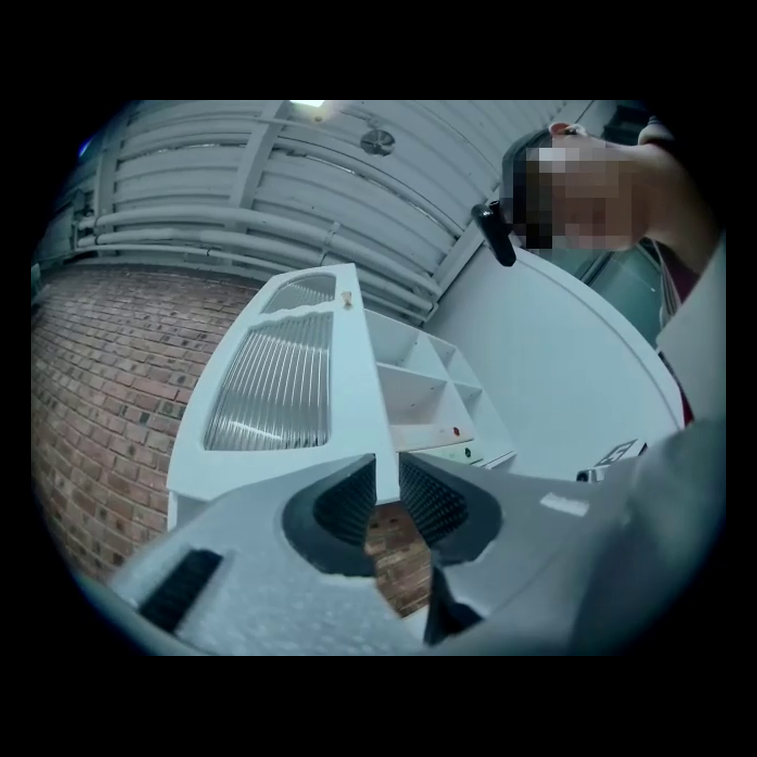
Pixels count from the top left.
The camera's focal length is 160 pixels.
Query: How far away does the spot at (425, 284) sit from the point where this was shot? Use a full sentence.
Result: From the lens, the spot at (425, 284) is about 120.9 cm away.
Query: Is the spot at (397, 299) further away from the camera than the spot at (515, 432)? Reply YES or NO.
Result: YES
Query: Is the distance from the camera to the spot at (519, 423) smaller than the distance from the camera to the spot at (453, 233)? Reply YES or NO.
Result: YES
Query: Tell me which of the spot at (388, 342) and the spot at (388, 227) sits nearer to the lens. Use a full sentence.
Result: Measured from the camera, the closer of the spot at (388, 342) and the spot at (388, 227) is the spot at (388, 342).
